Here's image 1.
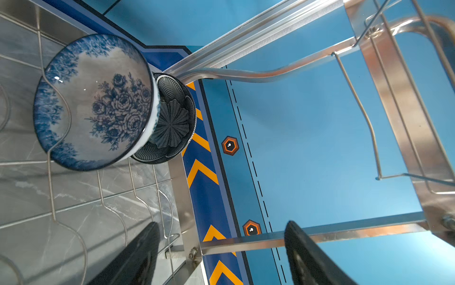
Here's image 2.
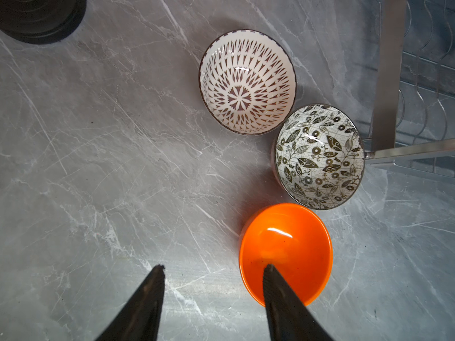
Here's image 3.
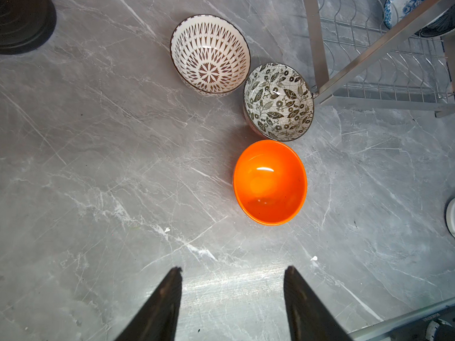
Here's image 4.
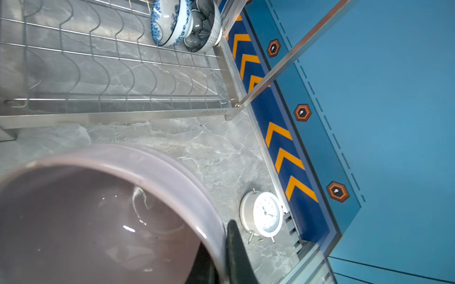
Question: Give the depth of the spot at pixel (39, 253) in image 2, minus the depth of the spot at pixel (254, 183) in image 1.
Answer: -0.170 m

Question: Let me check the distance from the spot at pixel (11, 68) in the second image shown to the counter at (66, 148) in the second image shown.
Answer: Roughly 0.110 m

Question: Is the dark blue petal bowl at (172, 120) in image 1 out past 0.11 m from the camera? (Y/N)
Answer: Y

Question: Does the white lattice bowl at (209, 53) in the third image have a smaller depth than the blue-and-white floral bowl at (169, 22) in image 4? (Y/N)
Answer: Y

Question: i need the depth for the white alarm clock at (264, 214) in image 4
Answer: Roughly 0.337 m

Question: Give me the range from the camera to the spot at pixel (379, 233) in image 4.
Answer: Roughly 0.329 m

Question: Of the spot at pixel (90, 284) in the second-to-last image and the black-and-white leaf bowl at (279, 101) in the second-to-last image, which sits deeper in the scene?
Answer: The black-and-white leaf bowl at (279, 101) in the second-to-last image

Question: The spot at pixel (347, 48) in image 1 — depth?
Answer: Roughly 0.185 m

